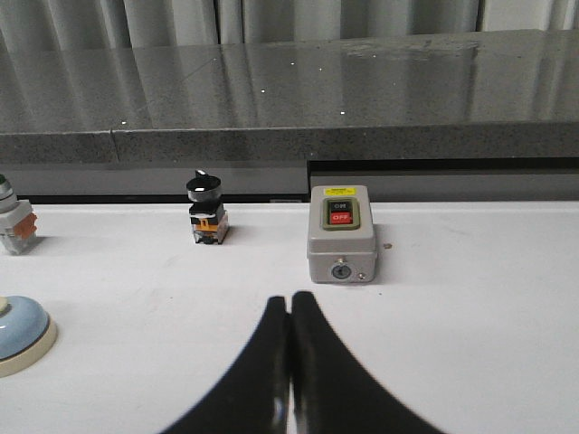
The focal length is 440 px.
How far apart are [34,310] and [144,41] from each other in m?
0.890

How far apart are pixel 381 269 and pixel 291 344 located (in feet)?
1.106

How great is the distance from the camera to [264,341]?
8.7 cm

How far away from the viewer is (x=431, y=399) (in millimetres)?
290

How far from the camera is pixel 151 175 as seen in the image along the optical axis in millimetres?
542

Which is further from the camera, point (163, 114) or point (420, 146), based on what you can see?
point (163, 114)

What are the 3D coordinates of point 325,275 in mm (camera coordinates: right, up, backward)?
(34, -61, -392)

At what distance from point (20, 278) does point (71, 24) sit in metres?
0.877

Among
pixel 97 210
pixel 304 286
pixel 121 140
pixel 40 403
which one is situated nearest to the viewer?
pixel 40 403

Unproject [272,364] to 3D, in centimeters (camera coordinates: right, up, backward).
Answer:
(-0.2, -2.8, -7.9)

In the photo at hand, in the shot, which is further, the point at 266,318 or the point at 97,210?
the point at 97,210

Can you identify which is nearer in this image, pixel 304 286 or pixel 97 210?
pixel 304 286

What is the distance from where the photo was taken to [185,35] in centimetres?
105.6

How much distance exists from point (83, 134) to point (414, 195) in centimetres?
38.8

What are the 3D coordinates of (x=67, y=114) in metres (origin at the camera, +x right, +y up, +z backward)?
(-0.282, 0.119, -0.578)

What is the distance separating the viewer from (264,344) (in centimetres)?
8.6

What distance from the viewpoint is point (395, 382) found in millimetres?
303

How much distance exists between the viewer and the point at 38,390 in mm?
315

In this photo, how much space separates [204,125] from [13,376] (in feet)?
0.990

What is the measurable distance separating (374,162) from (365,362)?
10.13 inches

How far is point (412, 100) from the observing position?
0.545 m

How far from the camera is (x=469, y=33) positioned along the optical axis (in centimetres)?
95.9

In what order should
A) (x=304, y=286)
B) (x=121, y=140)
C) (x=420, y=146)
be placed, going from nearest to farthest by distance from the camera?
(x=304, y=286) → (x=420, y=146) → (x=121, y=140)
